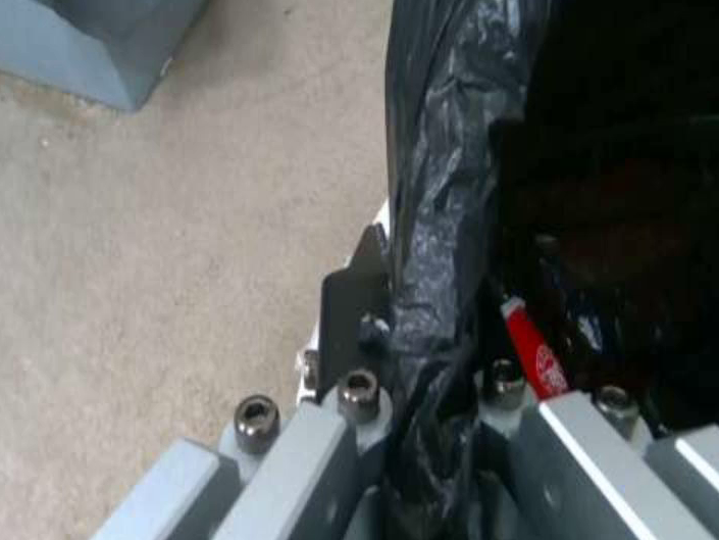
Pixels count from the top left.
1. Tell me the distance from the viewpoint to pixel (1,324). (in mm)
roughly 465 mm
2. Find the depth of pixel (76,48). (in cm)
roughly 50.2 cm
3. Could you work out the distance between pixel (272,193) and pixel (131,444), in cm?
roughly 22.1 cm
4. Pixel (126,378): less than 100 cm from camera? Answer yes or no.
yes
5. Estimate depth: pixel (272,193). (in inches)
roughly 19.9 in
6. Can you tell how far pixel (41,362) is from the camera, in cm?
roughly 44.8 cm
